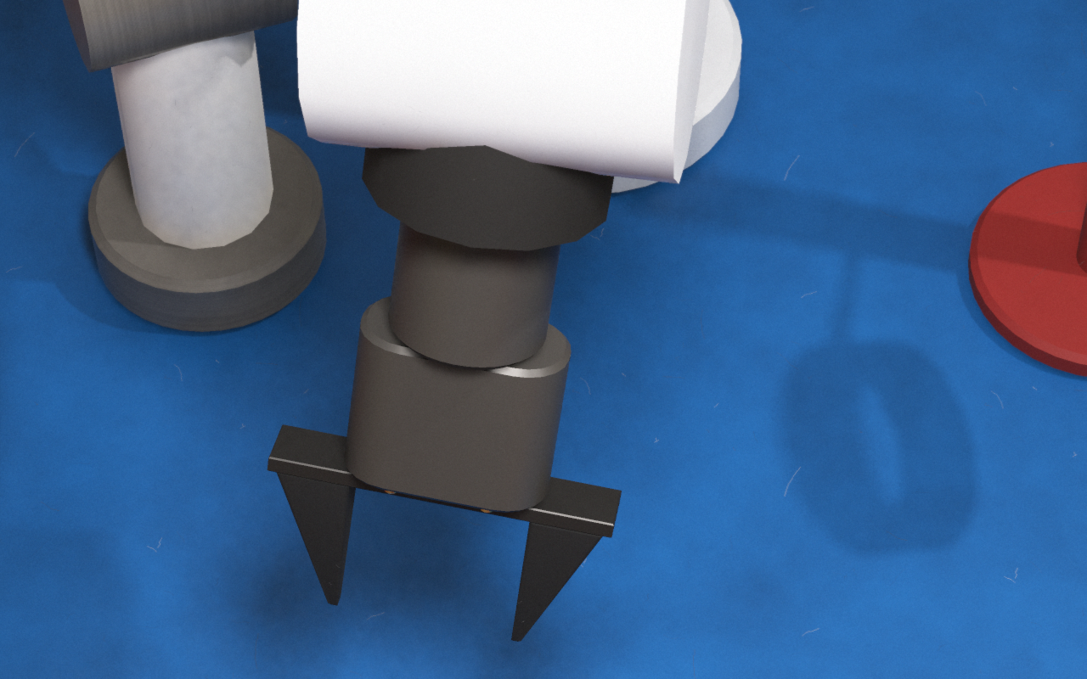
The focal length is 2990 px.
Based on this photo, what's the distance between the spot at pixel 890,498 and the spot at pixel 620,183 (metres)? 0.20
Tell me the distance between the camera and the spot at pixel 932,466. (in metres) 1.28
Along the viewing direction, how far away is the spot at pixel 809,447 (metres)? 1.29
